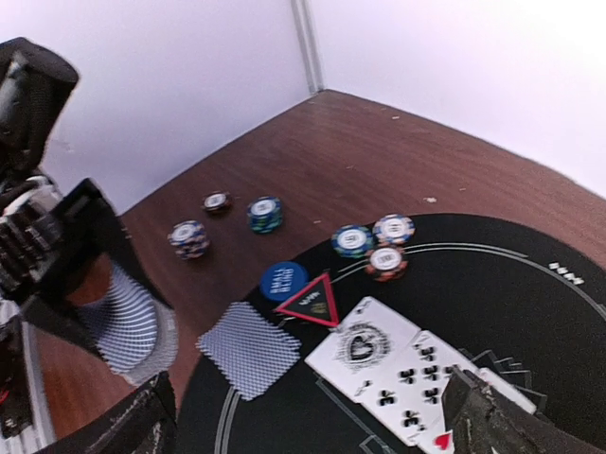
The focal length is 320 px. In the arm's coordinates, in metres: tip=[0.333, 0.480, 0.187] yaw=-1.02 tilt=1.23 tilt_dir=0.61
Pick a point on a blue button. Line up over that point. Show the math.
Blue button: at (285, 278)
Where the gripper would land: (352, 449)
Error right in the image ≈ -0.055 m
Error up in the image ≈ 0.170 m
Image right, in the arm's axes = (cos(yaw), sin(yaw)) = (cos(-1.02), sin(-1.02)) = (0.523, -0.852)
Image up, in the arm's axes = (-sin(yaw), cos(yaw)) = (0.852, 0.523)
Move = error right · image right + error up · image up = -0.055 · (0.523, -0.852) + 0.170 · (0.852, 0.523) = (0.116, 0.136) m
Goal = tip + move = (0.333, 0.480) + (0.116, 0.136) = (0.449, 0.616) m
Length of the move = √(0.116² + 0.136²) = 0.179 m
Already lined up (within 0.02 m)? 0.179 ≥ 0.02, so no
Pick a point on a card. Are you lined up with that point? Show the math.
Card: at (369, 338)
Where the gripper would land: (352, 449)
Error right in the image ≈ 0.022 m
Error up in the image ≈ 0.097 m
Image right, in the arm's axes = (cos(yaw), sin(yaw)) = (cos(-1.02), sin(-1.02)) = (0.523, -0.852)
Image up, in the arm's axes = (-sin(yaw), cos(yaw)) = (0.852, 0.523)
Move = error right · image right + error up · image up = 0.022 · (0.523, -0.852) + 0.097 · (0.852, 0.523) = (0.094, 0.032) m
Goal = tip + move = (0.333, 0.480) + (0.094, 0.032) = (0.427, 0.512) m
Length of the move = √(0.094² + 0.032²) = 0.099 m
Lined up (within 0.02 m)? 0.099 ≥ 0.02, so no
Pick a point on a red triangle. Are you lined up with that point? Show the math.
Red triangle: at (320, 286)
Where the gripper would land: (352, 449)
Error right in the image ≈ -0.019 m
Error up in the image ≈ 0.152 m
Image right, in the arm's axes = (cos(yaw), sin(yaw)) = (cos(-1.02), sin(-1.02)) = (0.523, -0.852)
Image up, in the arm's axes = (-sin(yaw), cos(yaw)) = (0.852, 0.523)
Move = error right · image right + error up · image up = -0.019 · (0.523, -0.852) + 0.152 · (0.852, 0.523) = (0.120, 0.096) m
Goal = tip + move = (0.333, 0.480) + (0.120, 0.096) = (0.453, 0.576) m
Length of the move = √(0.120² + 0.096²) = 0.154 m
Lined up (within 0.02 m)? 0.154 ≥ 0.02, so no
